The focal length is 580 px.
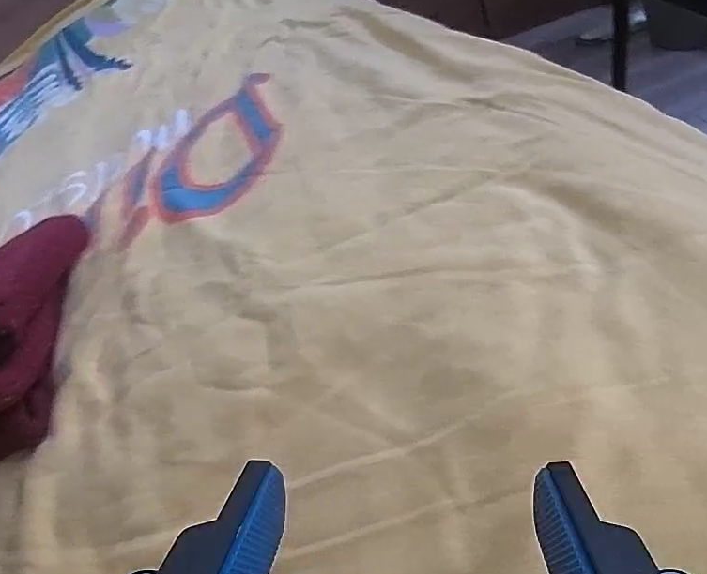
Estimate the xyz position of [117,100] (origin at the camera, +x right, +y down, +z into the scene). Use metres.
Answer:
(-0.374, -0.293, 0.825)

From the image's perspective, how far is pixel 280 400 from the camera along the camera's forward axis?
281 millimetres

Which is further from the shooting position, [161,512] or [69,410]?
[69,410]

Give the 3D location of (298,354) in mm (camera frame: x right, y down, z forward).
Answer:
(-29, 34, 297)

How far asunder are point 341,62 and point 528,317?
0.416 meters

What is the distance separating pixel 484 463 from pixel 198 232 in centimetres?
28.2

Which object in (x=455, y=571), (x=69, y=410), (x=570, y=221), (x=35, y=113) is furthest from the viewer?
(x=35, y=113)

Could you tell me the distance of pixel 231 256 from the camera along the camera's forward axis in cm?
37.8

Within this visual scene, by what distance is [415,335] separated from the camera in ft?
0.910

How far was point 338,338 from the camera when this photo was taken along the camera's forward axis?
29.5 centimetres

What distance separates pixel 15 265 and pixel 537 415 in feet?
1.309

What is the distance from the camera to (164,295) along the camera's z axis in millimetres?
378

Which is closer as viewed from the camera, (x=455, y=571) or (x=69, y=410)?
(x=455, y=571)

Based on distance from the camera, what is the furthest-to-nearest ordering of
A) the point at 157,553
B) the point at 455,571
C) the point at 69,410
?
the point at 69,410 > the point at 157,553 > the point at 455,571

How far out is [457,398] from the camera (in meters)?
0.244

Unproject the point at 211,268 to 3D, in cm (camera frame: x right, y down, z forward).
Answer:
(-9.4, -1.3, 37.7)

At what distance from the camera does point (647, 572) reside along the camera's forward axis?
72 millimetres

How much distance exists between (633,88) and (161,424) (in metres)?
1.399

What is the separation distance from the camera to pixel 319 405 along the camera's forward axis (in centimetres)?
27.1

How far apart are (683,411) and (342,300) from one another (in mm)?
182

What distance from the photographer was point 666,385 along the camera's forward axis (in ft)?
0.679

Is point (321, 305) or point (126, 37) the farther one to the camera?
point (126, 37)

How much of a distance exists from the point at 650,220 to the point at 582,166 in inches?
2.58
